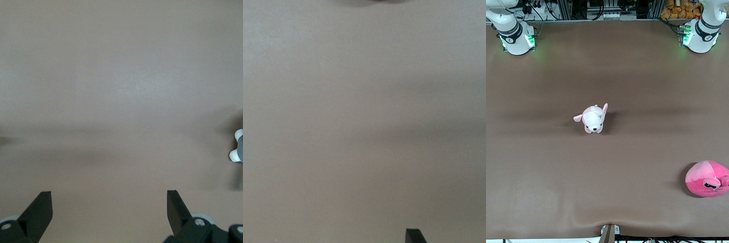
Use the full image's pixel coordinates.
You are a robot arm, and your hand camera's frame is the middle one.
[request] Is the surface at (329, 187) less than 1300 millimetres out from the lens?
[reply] Yes.
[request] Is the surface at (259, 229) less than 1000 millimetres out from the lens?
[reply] Yes.
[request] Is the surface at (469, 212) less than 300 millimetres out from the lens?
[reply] No.
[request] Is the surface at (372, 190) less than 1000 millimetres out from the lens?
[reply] Yes.
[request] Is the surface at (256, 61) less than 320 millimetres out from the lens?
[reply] No.
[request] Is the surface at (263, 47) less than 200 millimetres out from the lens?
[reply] No.
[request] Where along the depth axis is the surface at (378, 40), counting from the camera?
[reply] About 565 millimetres.
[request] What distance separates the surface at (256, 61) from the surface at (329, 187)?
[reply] About 316 millimetres.
